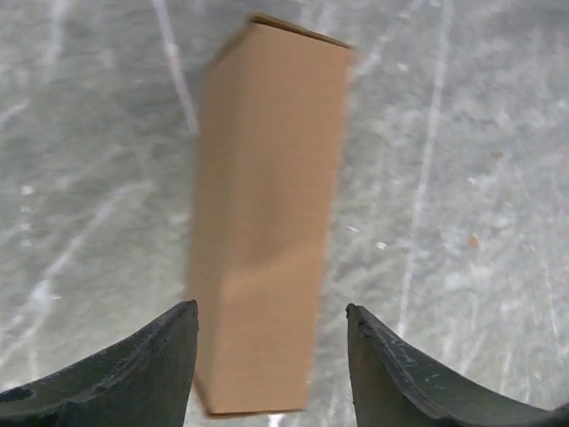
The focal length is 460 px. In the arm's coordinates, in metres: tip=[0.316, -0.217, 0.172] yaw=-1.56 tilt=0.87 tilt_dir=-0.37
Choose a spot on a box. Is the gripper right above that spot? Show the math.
Box: at (277, 71)
Going straight down, the gripper lands at: (214, 280)
Gap right in the image: about 0.024 m
Gap up in the image: about 0.094 m
Image right, in the arm's axes = (cos(yaw), sin(yaw)) = (cos(-1.56), sin(-1.56)) = (0.011, -1.000)
Image up, in the arm's axes = (-sin(yaw), cos(yaw)) = (1.000, 0.011)
Move = gap right * image right + gap up * image up = 0.024 * (0.011, -1.000) + 0.094 * (1.000, 0.011) = (0.094, -0.023) m
Goal = tip + move = (0.316, -0.217) + (0.094, -0.023) = (0.410, -0.240) m
Distance to move = sqrt(0.094^2 + (-0.023)^2) = 0.097 m
Lined up (within 0.02 m)? 0.097 >= 0.02, so no
